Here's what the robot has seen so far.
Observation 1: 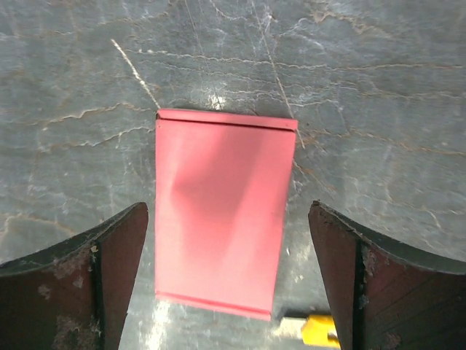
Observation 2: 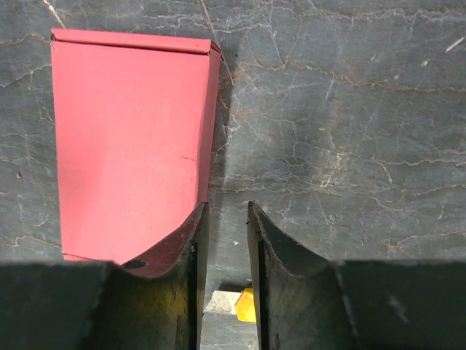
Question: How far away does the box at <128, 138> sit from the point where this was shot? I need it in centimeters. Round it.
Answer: 14

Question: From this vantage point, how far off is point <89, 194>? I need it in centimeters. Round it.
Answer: 15

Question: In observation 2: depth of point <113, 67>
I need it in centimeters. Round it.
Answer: 13

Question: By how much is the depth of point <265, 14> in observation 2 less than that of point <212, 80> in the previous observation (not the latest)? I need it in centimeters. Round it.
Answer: 4

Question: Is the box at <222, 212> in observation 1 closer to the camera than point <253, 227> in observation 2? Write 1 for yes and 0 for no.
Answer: 0

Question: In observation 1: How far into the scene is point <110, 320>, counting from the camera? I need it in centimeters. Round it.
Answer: 10

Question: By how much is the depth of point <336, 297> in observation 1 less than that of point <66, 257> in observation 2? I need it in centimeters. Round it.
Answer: 6

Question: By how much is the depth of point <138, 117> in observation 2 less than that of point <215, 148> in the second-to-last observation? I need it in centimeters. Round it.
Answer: 3

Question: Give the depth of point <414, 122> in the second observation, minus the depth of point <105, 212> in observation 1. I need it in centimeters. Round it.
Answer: -8

